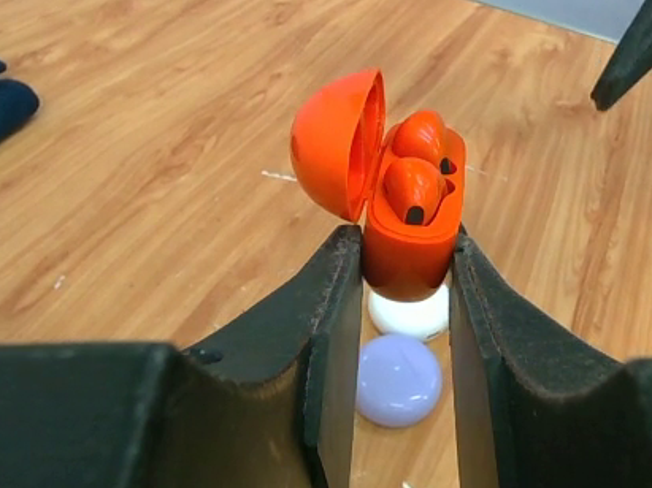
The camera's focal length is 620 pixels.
For my lab report, what is the width of the red-orange earbud seen at 414,184?
=> 0.5 inches.
Tell me how far into the scene the red-orange earbud seen at 414,184 sits, measured from the camera.
=> 5.1 inches.
The orange case — depth?
=> 4.9 inches.
